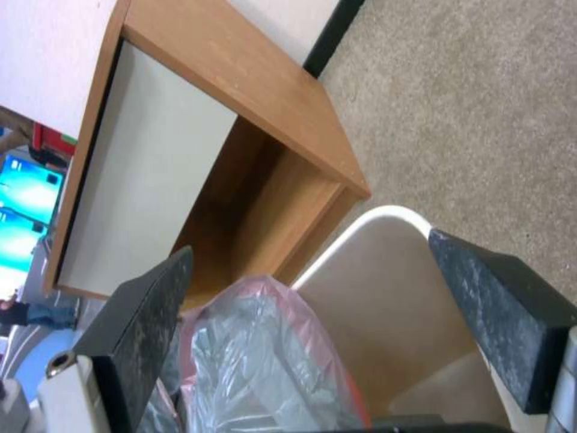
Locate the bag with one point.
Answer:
(258, 360)

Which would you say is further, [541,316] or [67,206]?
[67,206]

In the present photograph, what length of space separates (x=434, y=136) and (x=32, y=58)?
82.2 cm

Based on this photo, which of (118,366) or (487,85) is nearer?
(118,366)

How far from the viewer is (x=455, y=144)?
1.511 ft

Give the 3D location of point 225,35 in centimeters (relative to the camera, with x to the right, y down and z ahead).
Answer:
(-11.2, -23.6, 50.3)

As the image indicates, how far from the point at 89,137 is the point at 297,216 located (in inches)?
14.89

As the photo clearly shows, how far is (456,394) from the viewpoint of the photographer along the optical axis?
350 millimetres

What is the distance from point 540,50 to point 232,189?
70.7 cm

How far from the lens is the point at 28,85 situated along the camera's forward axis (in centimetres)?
64.7

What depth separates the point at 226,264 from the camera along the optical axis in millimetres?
780

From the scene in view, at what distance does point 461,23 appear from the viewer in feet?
1.647

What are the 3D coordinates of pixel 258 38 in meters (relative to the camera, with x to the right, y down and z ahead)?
(-0.068, -0.291, 0.629)

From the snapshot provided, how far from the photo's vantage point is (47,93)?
2.177 feet

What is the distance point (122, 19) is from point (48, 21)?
441 millimetres

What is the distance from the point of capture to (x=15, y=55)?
61.1 cm

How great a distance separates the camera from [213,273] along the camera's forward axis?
2.410ft
